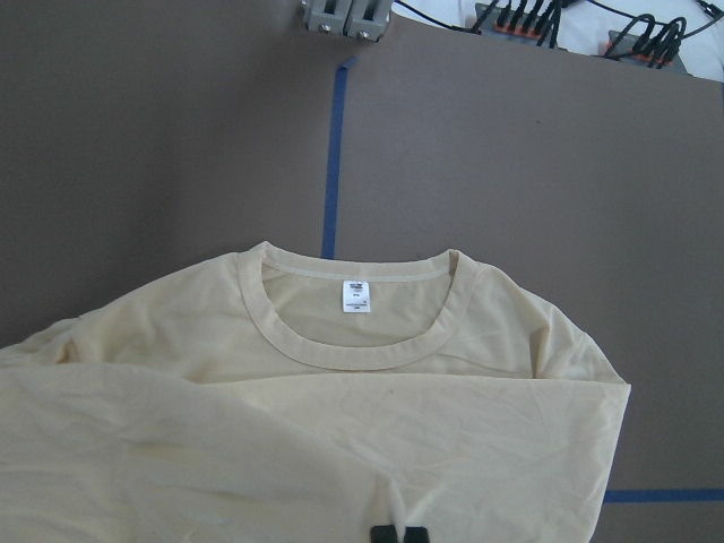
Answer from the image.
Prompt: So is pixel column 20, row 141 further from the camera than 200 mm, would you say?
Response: Yes

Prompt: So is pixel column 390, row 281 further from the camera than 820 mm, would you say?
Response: No

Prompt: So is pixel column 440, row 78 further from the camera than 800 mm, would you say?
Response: No

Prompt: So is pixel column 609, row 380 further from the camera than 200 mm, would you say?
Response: Yes

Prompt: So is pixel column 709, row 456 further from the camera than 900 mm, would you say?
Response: No

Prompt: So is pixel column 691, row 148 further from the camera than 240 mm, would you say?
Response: Yes

